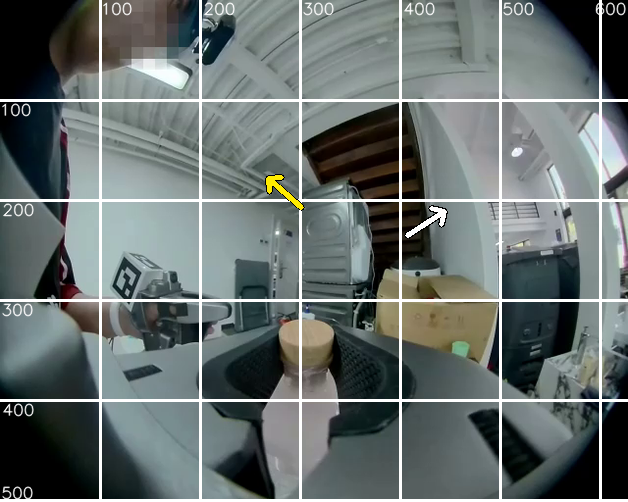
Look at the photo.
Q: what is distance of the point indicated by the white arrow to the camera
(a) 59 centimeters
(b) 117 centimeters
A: b
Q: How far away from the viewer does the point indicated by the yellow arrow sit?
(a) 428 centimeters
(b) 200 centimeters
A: b
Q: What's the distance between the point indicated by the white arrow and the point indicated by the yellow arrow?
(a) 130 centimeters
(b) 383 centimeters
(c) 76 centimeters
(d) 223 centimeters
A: d
